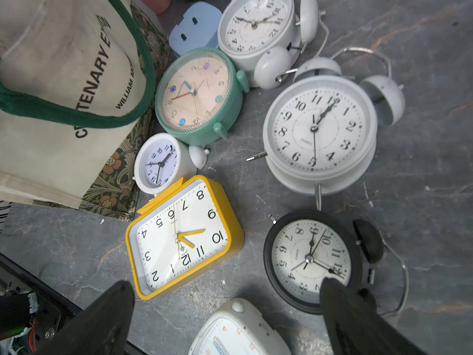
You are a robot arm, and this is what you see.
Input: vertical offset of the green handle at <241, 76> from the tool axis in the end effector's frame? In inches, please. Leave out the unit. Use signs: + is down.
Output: -3.1
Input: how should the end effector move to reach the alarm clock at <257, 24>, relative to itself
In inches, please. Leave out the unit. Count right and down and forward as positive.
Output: [1.5, -5.3, 10.2]
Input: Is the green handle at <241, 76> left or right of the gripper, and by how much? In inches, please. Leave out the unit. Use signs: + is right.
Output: 0.6
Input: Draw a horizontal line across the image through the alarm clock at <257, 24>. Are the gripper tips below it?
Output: yes
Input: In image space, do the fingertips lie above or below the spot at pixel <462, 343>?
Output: above
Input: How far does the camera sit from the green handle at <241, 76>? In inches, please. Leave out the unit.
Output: 9.9
